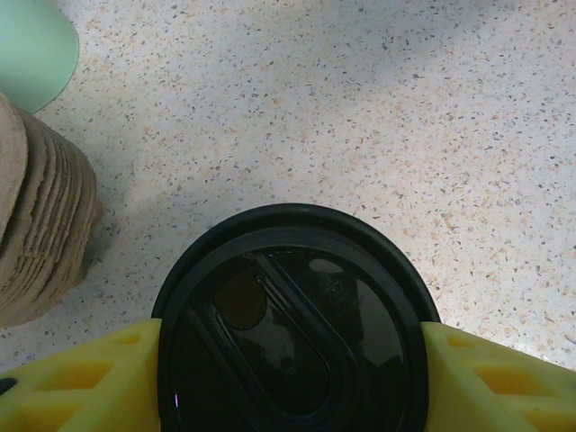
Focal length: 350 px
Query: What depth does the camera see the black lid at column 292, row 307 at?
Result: approx. 3.6 in
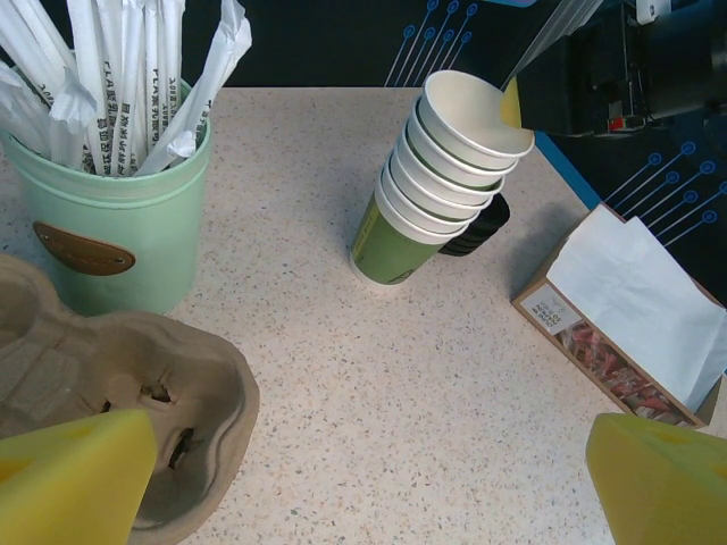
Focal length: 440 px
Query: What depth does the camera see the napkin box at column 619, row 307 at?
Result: approx. 20.1 in
